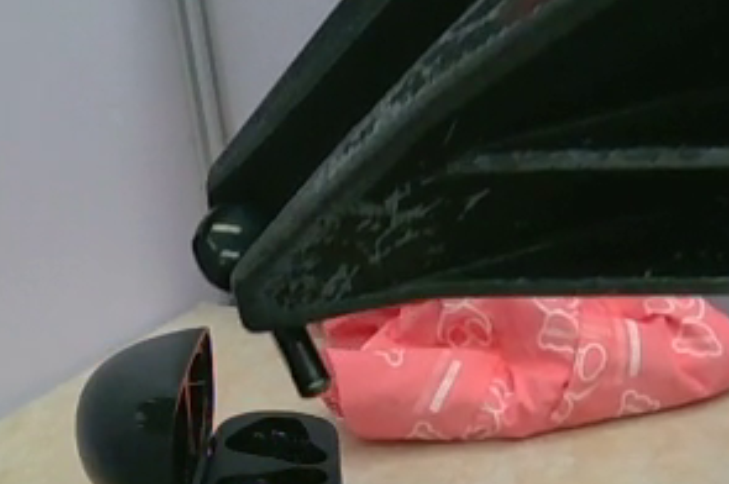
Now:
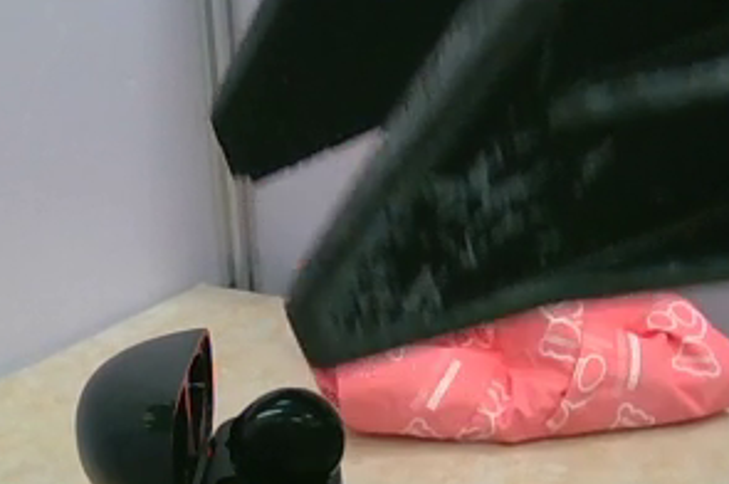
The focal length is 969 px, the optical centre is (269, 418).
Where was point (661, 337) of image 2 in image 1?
[659, 320]
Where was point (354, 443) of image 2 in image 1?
[361, 449]
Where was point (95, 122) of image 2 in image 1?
[82, 153]
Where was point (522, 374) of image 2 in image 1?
[523, 368]
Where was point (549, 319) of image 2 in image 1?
[545, 312]
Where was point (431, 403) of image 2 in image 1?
[434, 405]
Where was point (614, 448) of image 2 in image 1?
[621, 435]
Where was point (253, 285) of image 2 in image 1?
hidden
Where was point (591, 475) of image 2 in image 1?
[600, 464]
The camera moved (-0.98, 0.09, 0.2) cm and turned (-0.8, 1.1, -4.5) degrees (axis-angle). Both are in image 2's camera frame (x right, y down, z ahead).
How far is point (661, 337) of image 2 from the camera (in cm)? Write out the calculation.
Same point in image 1: (659, 320)
Lens distortion: small
Without the rotation = (659, 320) rotated by (0.8, -1.1, 4.5) degrees = (645, 337)
Disparity in x = 645 - 661 = -16 px
Pixels from centre = 645 - 269 = 376 px
Depth = (focal length * move right - pixels from centre * move ahead) / disparity = (969 * (-0.98) - 376 * 0.2) / (-16) = (-949.62 - 75.2) / (-16) = -1024.82 / (-16) = 64.1 cm
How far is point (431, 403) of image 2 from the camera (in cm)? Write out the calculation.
Same point in image 1: (434, 405)
Lens distortion: small
Without the rotation = (434, 405) rotated by (0.8, -1.1, 4.5) degrees = (416, 404)
Disparity in x = 416 - 431 = -15 px
Pixels from centre = 416 - 269 = 147 px
Depth = (focal length * move right - pixels from centre * move ahead) / disparity = (969 * (-0.98) - 147 * 0.2) / (-15) = (-949.62 - 29.4) / (-15) = -979.02 / (-15) = 65.3 cm
